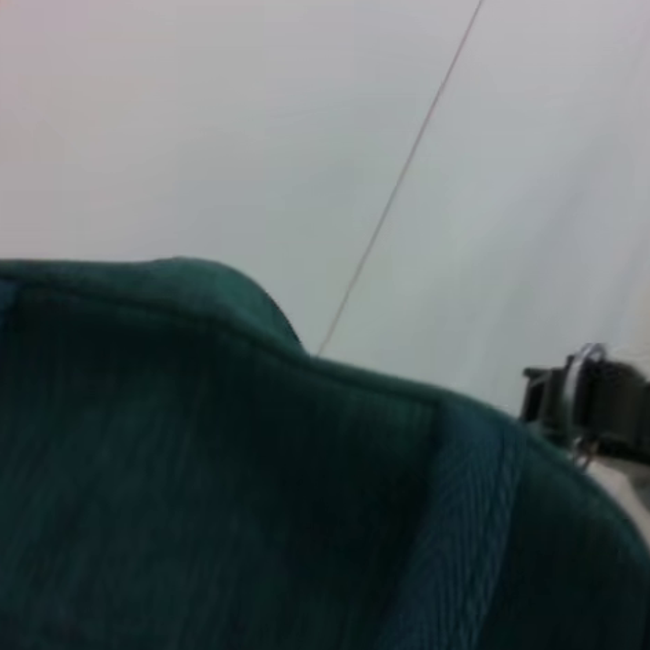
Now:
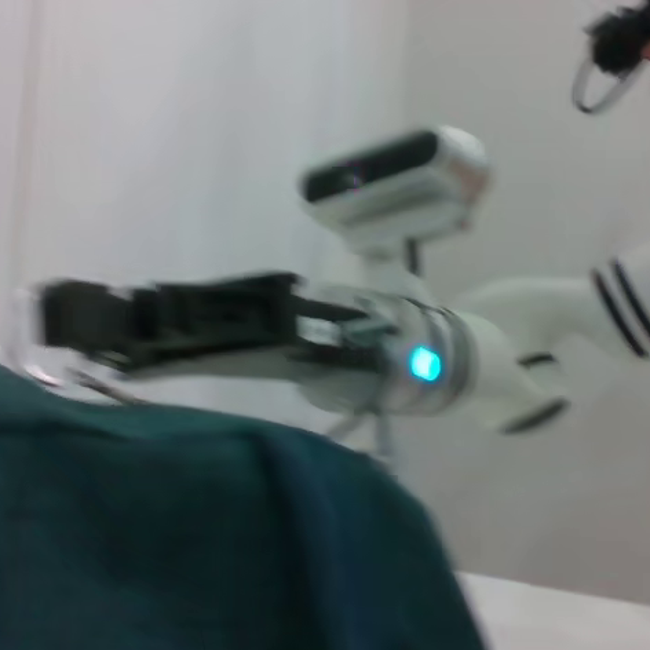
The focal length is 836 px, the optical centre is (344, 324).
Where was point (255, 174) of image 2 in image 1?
[545, 312]
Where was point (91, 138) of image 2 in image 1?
[421, 241]
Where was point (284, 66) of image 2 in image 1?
[602, 221]
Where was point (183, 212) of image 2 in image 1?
[472, 328]
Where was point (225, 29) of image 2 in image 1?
[561, 176]
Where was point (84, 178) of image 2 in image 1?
[404, 274]
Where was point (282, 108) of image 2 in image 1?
[589, 259]
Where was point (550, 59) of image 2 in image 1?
out of view
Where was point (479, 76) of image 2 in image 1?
out of view
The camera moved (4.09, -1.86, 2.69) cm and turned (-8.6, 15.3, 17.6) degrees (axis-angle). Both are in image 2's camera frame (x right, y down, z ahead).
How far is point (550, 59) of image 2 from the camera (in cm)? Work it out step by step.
Same point in image 1: out of view, so can't triangulate
Depth: about 164.8 cm
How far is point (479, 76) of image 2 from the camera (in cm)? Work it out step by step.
Same point in image 1: out of view, so can't triangulate
Depth: about 167.8 cm
